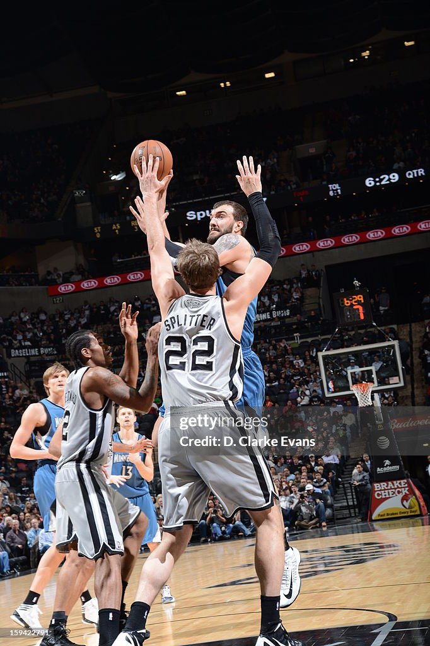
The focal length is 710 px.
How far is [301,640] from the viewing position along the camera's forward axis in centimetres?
394

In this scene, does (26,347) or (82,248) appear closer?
(26,347)

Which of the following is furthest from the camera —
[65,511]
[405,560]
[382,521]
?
[382,521]

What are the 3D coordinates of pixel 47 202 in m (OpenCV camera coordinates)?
(-7.65, -5.52, 32.22)

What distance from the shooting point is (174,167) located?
110 ft

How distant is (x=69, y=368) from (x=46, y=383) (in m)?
21.9

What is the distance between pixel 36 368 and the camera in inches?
1043

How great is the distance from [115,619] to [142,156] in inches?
124

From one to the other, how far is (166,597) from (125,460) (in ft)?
4.49

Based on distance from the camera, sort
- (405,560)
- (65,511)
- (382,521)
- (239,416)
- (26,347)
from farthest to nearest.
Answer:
(26,347)
(382,521)
(405,560)
(65,511)
(239,416)

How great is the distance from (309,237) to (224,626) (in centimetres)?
2525

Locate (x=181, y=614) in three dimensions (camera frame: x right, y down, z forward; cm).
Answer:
(-28, 239, 579)

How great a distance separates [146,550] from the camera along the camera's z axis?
55.4 feet

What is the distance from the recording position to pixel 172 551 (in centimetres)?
363

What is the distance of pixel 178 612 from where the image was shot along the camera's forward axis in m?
5.94

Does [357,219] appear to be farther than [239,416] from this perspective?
Yes

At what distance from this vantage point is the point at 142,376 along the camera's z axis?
957 inches

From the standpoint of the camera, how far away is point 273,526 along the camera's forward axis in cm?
369

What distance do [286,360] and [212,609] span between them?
709 inches

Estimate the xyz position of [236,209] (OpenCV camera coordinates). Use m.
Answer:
(0.14, -0.76, 4.73)

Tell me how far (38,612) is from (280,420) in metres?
14.9

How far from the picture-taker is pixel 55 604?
4.55m

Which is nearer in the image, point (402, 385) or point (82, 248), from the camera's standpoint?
point (402, 385)
